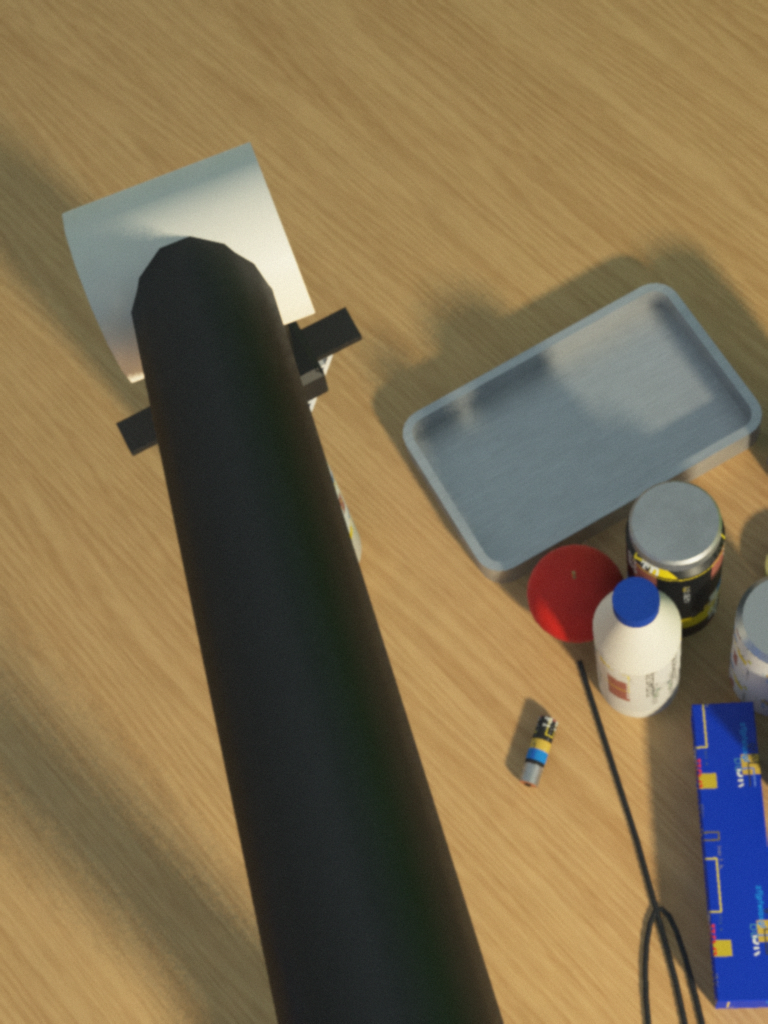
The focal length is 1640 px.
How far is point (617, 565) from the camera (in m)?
1.228
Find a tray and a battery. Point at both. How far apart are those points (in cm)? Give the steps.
Tray: at (580, 430), depth ≈ 127.3 cm
Battery: at (538, 751), depth ≈ 116.7 cm
Offset across the image ≈ 23.8 cm
Depth offset = 127.3 − 116.7 = 10.6 cm
Total distance = √(offset across the image² + depth offset²) = √(23.8² + 10.6²) = 26.1 cm
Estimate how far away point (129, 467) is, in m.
1.325
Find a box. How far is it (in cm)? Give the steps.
Pixel: (733, 851)
Opposite edges: (722, 703), (748, 1007)
Span in the image = √((748 − 722)² + (1007 − 703)²) = 305 px
Actual span ≈ 20.2 cm
Depth = focal length × actual span / span in the image = 1640 × 20.2 / 305 = 108.6 cm
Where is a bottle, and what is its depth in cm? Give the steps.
Pixel: (637, 648)
Opposite edges: (595, 647), (680, 647)
Span in the image = 680 − 595 = 85 px
Actual span ≈ 5.5 cm
Depth = focal length × actual span / span in the image = 1640 × 5.5 / 85 = 106.1 cm
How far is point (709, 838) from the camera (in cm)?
110.1
